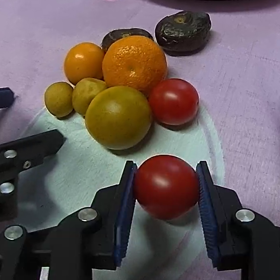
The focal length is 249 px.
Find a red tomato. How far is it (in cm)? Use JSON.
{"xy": [166, 186], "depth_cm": 9.9}
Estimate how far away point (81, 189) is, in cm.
14.0
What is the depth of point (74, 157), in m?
0.155
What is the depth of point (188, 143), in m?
0.152
